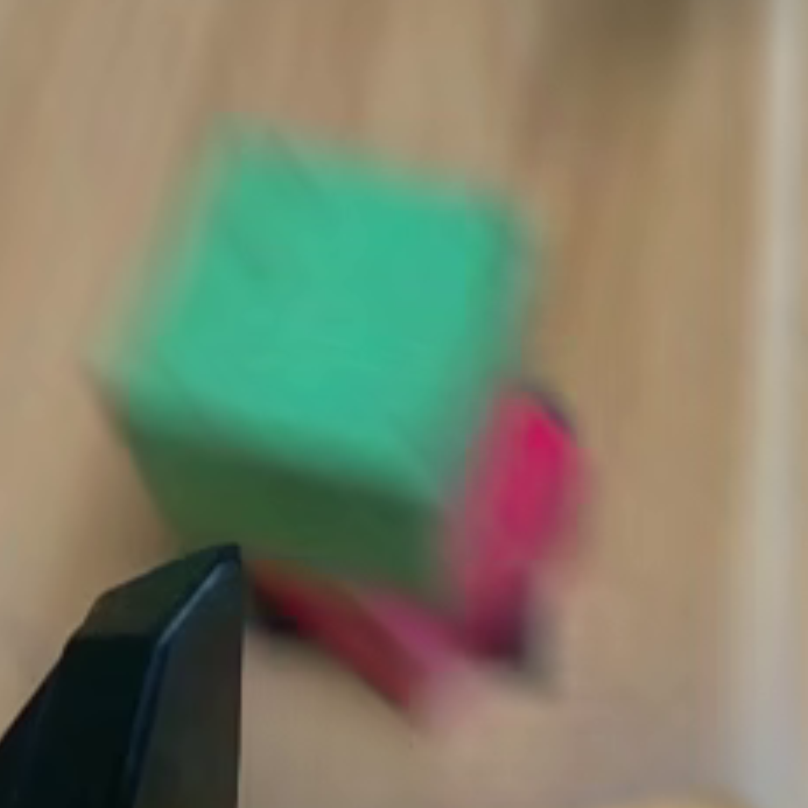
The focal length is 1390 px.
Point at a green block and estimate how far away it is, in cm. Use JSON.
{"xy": [313, 362], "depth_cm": 16.4}
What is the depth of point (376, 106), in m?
0.272
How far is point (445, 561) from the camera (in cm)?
18.4
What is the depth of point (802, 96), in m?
0.274
